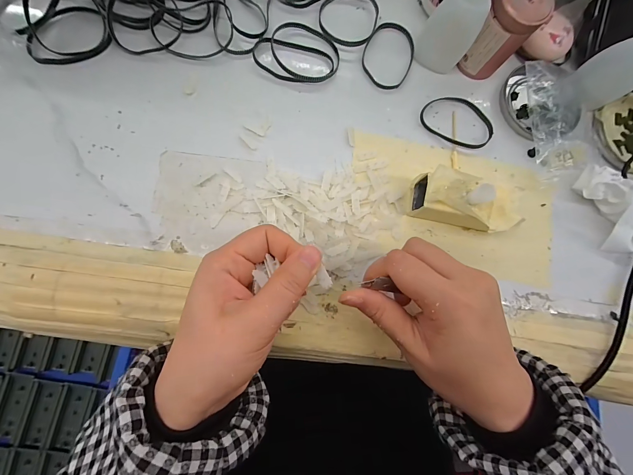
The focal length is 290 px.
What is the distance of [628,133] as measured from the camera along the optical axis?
11.65 inches

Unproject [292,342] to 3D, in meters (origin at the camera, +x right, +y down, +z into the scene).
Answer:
(-0.019, 0.084, 0.231)

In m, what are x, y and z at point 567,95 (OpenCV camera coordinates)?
(0.247, -0.139, 0.283)

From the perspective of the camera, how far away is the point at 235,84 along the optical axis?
255 millimetres

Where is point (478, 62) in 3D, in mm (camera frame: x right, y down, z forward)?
(151, -163, 268)

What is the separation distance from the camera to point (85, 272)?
8.59 inches

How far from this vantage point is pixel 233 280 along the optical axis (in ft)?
0.551

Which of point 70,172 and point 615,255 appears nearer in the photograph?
point 70,172

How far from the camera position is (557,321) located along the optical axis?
0.258 meters

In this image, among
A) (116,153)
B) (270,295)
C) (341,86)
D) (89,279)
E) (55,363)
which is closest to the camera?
(270,295)

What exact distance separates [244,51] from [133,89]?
0.335 feet

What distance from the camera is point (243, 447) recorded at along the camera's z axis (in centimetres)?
17.4

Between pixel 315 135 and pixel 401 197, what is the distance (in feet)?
0.315

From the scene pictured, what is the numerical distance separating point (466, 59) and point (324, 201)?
7.72 inches

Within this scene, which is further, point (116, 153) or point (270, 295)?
point (116, 153)

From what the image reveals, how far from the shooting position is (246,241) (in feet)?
0.588

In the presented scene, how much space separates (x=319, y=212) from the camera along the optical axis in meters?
0.239

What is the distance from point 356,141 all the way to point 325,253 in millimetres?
107

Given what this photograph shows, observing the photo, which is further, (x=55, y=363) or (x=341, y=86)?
(x=55, y=363)

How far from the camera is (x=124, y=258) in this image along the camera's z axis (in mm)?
226

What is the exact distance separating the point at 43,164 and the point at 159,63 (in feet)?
0.414

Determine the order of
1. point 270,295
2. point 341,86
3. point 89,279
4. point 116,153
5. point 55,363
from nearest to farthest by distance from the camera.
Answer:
point 270,295 < point 89,279 < point 116,153 < point 341,86 < point 55,363

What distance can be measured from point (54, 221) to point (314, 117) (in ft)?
0.750
